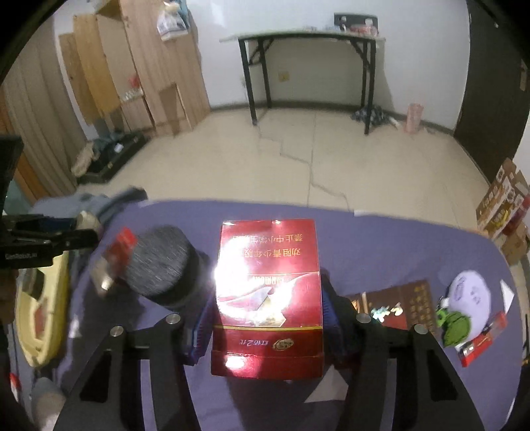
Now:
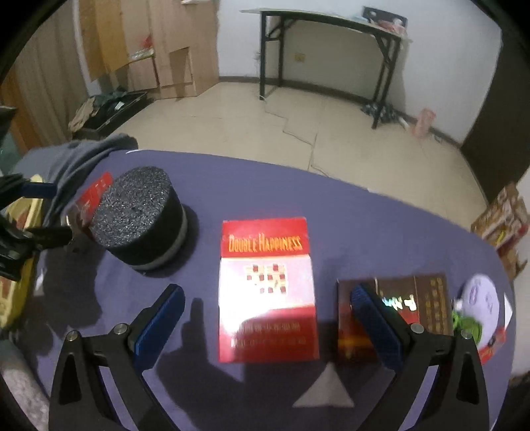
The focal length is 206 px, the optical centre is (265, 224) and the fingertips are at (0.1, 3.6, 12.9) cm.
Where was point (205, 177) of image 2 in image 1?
[212, 223]
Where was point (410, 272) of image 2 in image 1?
[396, 283]
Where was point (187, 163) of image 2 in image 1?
[195, 211]
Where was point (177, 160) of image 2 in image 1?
[187, 211]
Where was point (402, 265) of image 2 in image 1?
[390, 277]
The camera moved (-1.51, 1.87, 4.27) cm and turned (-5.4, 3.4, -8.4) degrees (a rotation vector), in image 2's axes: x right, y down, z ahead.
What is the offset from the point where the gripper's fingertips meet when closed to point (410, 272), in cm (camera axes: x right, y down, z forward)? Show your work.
Match in image 1: (396, 283)
Lens distortion: too large to triangulate
Depth by eye ≈ 15.6 cm
Right of the camera ≈ 13.8 cm
Down from the camera ≈ 4.6 cm
Offset = (right, down, depth) - fingertips = (13.8, 4.6, 15.6) - (0.1, 3.6, 12.9) = (13.7, 1.0, 2.7) cm
If I closed now, would that point be between the fingertips? no
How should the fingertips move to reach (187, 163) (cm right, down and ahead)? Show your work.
Match in image 1: (195, 211)
Lens distortion: too large to triangulate
Depth by eye ≈ 25.0 cm
Right of the camera ≈ -10.2 cm
Down from the camera ≈ -8.1 cm
Offset = (right, down, depth) - fingertips = (-10.2, -8.1, 25.0) - (0.1, 3.6, 12.9) = (-10.3, -11.7, 12.1) cm
If I closed now, would that point be between the fingertips? no
